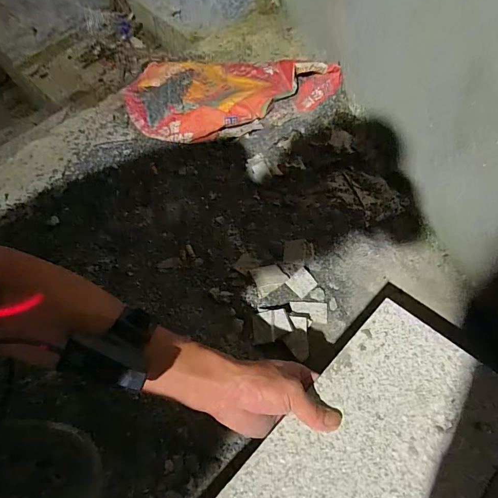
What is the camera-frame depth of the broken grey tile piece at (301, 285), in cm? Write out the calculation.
Opposite edges: (292, 272), (310, 292)
Actual size parallel to the image plane ≈ 4.1 cm
Apparent size = sqrt((310 - 292)^2 + (292 - 272)^2) = 27 px
Focal length ≈ 350 px
Distance = focal length * actual size / apparent size = 350 * 4.1 / 27 = 53.1 cm
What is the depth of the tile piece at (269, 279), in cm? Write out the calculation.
Opposite edges: (256, 289), (289, 277)
Actual size parallel to the image plane ≈ 5.5 cm
Apparent size = sqrt((289 - 256)^2 + (289 - 277)^2) = 35 px
Distance = focal length * actual size / apparent size = 350 * 5.5 / 35 = 55.0 cm
